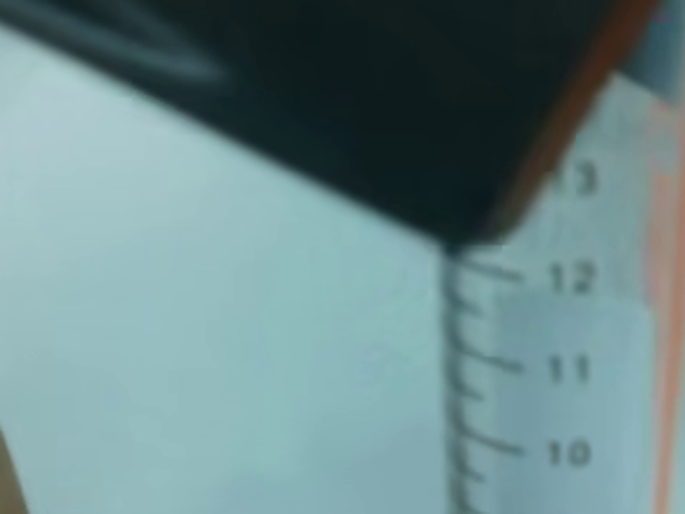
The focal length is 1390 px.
camera depth of the spot at x=188, y=292 ... 42 cm.
depth to the spot at x=424, y=498 ... 36 cm.
more distant of the spot at x=65, y=253 / the spot at x=329, y=443 ... The spot at x=65, y=253.
true distance the spot at x=188, y=158 to the spot at x=207, y=373 ... 8 cm.
range delta the spot at x=8, y=174 minus the spot at x=207, y=373 ... 6 cm.
distance camera to the spot at x=188, y=158 ... 45 cm.
the spot at x=8, y=174 distance from the spot at x=424, y=498 ... 19 cm.
